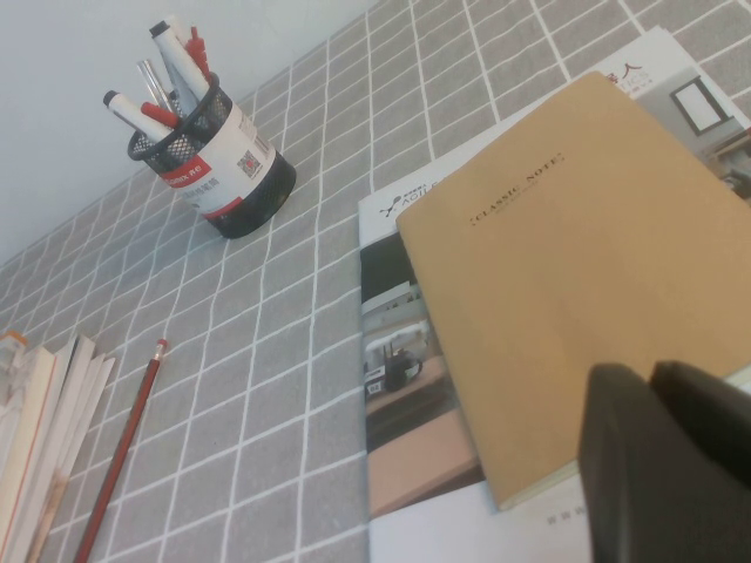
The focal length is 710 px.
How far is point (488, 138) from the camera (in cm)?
44.4
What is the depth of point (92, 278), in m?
0.693
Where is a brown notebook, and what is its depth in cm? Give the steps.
Location: (552, 258)
Edges: (441, 348), (726, 186)
Size in pixels = √((726 − 441)² + (348 − 186)²) = 328 px
Real size ≈ 13.8 cm
Distance = focal length × real size / size in pixels = 710 × 13.8 / 328 = 29.9 cm
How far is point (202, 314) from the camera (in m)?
0.526
